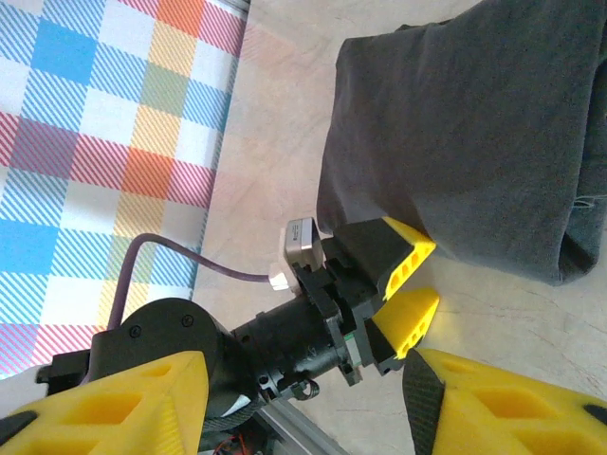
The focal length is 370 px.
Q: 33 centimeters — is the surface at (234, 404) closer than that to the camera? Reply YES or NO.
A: YES.
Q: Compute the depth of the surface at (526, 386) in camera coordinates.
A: 6.9 centimeters.
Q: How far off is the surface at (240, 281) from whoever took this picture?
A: 59.4 centimeters.
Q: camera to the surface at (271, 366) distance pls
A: 23.6 centimeters.
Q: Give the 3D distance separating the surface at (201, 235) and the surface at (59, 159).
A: 29.7 centimeters.
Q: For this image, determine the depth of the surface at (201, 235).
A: 81.0 centimeters.
